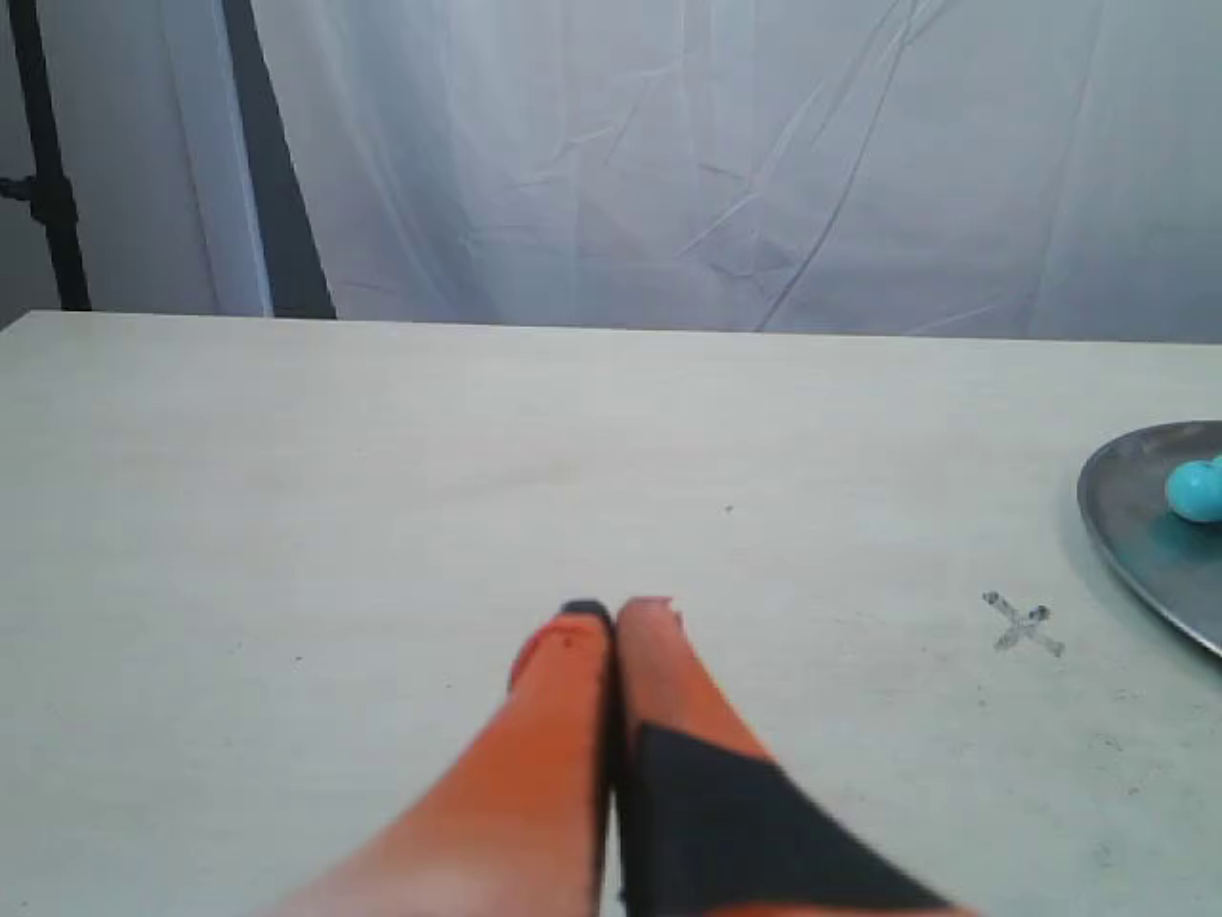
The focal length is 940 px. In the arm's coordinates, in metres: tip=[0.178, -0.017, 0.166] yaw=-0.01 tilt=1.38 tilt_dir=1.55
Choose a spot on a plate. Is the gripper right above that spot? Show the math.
Plate: pixel (1169, 558)
Going straight down, the gripper lands: below the image
Offset right in the image: about 0.280 m
Offset up in the image: about 0.273 m
Image right, in the arm's axes = (cos(yaw), sin(yaw)) = (cos(-0.01), sin(-0.01)) = (1.000, -0.010)
Image up, in the arm's axes = (-sin(yaw), cos(yaw)) = (0.010, 1.000)
Move = offset right * image right + offset up * image up = 0.280 * (1.000, -0.010) + 0.273 * (0.010, 1.000) = (0.283, 0.270) m
Target = tip + move = (0.178, -0.017) + (0.283, 0.270) = (0.461, 0.253) m
Length of the move = sqrt(0.283^2 + 0.270^2) = 0.391 m
Lined up (within 0.02 m)? 0.391 >= 0.02, so no
